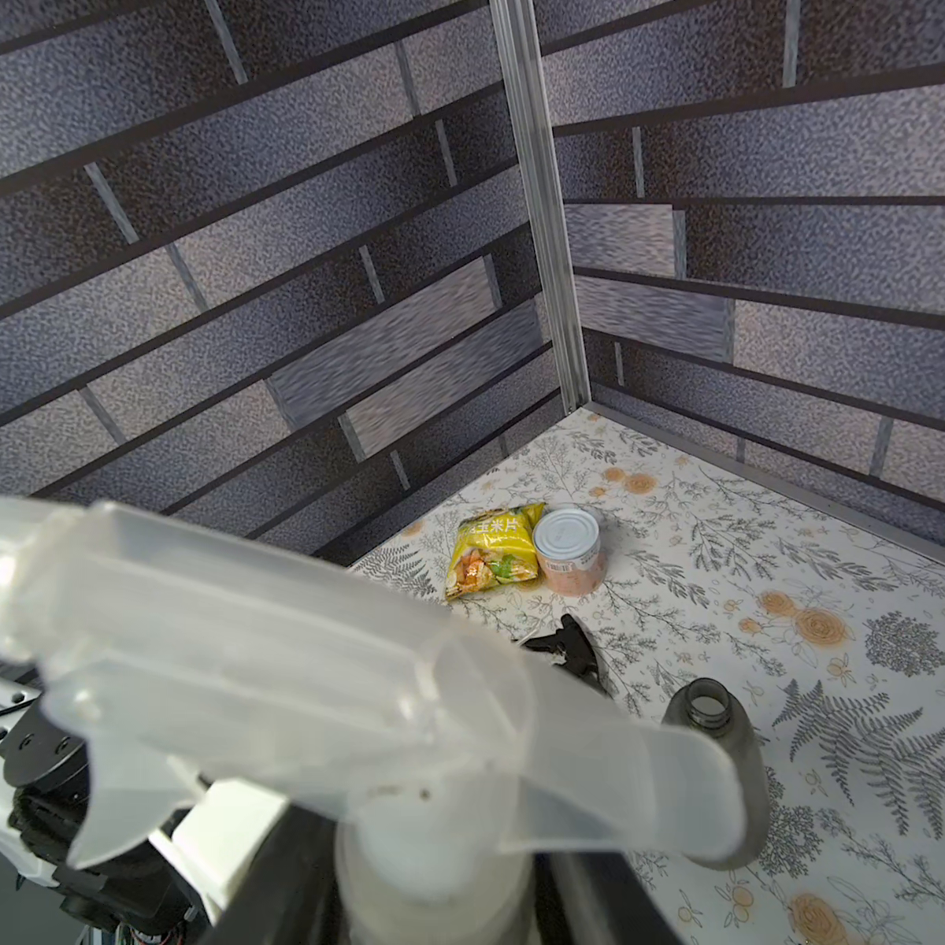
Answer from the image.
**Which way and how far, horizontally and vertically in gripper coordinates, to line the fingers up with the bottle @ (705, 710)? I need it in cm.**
17.3 cm right and 18.8 cm down

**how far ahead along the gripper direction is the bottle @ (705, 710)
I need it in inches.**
7.1 in

